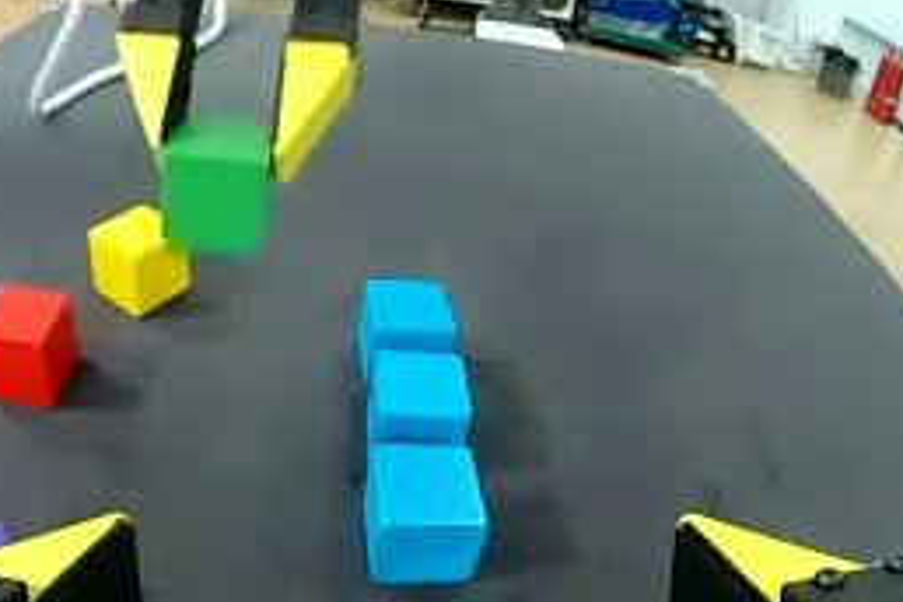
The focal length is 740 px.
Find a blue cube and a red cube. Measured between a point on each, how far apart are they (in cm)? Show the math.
Blue cube: at (421, 495), depth ~ 19.7 cm
Red cube: at (26, 330), depth ~ 22.2 cm
Gap across the image ~ 14.0 cm
Depth gap = 22.2 - 19.7 = 2.5 cm
Total distance = sqrt(gap across the image**2 + depth gap**2) = sqrt(14.0**2 + 2.5**2) = 14.2 cm
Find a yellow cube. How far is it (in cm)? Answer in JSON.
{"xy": [141, 274], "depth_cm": 27.7}
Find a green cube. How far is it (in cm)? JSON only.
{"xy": [218, 155], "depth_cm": 18.9}
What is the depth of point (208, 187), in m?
0.193
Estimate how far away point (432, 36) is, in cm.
68.6
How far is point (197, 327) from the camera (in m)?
0.287
